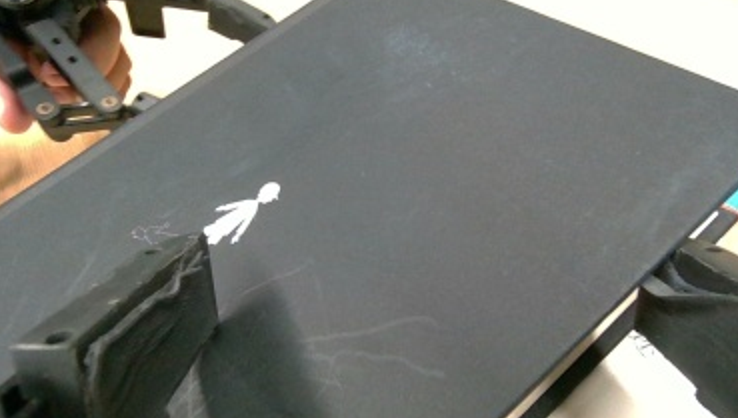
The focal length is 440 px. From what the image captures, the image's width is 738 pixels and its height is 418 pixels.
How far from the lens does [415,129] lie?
0.106 meters

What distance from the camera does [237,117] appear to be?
12.7 centimetres

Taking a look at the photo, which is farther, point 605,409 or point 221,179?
point 605,409

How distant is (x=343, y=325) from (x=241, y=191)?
0.045 meters

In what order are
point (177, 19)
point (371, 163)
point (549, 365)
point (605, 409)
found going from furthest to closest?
point (177, 19) → point (605, 409) → point (371, 163) → point (549, 365)

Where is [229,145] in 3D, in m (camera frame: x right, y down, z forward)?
(-0.038, -0.017, 0.120)

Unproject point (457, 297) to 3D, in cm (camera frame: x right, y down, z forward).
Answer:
(1.7, 1.7, 8.1)

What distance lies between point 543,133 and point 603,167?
0.015 m

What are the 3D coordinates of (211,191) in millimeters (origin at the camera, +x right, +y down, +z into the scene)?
(-39, -4, 110)

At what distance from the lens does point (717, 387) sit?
65mm

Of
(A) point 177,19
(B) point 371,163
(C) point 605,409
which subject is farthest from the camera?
(A) point 177,19

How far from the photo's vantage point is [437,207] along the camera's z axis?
9.3 cm

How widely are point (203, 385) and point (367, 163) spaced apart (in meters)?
0.058

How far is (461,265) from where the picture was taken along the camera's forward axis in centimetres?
8.5

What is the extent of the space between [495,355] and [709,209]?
4.9 centimetres

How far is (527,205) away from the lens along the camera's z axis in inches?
3.47

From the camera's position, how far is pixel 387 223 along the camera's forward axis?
94 mm

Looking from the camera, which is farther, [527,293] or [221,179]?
[221,179]

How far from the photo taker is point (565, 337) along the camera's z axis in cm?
7.3

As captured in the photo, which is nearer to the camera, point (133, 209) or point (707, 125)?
point (707, 125)

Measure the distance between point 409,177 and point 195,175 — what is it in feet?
0.188

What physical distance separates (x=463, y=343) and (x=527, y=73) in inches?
2.76

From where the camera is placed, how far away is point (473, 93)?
108mm
